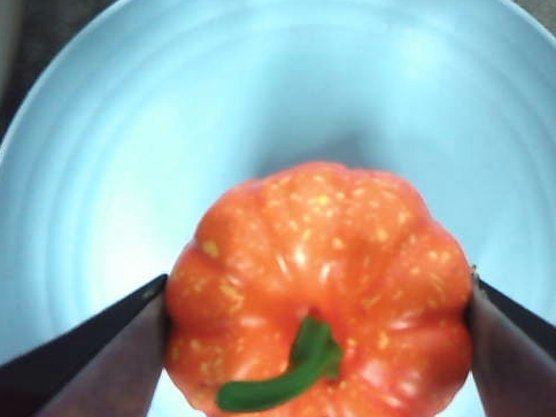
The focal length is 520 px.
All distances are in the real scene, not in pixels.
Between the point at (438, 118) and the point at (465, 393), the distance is 95 millimeters.
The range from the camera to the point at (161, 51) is 167 millimeters.
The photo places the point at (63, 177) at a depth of 172 millimeters.
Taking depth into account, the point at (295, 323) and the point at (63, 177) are 103 millimeters apart.
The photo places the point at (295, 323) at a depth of 107 millimeters.
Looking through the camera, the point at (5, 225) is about 165 millimeters away.
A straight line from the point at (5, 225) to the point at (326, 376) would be 114 millimeters long.
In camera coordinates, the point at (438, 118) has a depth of 172 millimeters.
